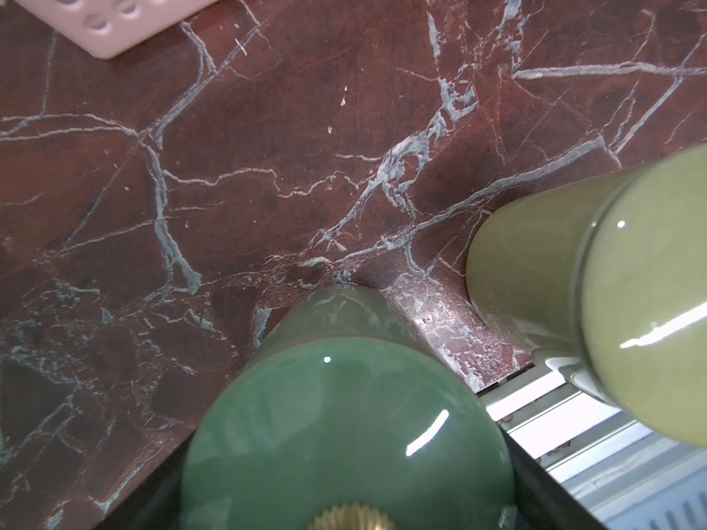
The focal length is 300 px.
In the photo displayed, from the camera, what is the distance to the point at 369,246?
0.542 feet

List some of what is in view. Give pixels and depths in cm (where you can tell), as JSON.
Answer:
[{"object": "green tea canister", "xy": [336, 413]}, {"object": "yellow-green canister", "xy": [611, 297], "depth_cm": 8.3}]

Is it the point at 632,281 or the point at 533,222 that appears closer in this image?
the point at 632,281

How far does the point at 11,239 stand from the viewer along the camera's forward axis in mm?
155

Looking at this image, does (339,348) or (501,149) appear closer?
(339,348)

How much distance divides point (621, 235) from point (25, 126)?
262mm

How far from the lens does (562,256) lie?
9.6 cm

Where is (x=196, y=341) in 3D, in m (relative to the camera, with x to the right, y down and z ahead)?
(-0.088, 0.040, 0.164)

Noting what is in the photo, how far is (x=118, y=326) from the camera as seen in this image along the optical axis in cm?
16.1

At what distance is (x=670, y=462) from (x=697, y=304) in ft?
0.55

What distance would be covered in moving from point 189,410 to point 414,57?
22.0cm

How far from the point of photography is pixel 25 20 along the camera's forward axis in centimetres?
14.7

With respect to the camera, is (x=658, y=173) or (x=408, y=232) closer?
(x=658, y=173)

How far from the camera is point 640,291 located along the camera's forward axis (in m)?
0.08

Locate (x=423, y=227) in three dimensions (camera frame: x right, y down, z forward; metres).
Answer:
(0.039, -0.020, 0.166)

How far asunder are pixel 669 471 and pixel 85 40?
37.2cm

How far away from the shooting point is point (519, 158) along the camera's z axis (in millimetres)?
166

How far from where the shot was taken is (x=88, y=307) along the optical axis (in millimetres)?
159
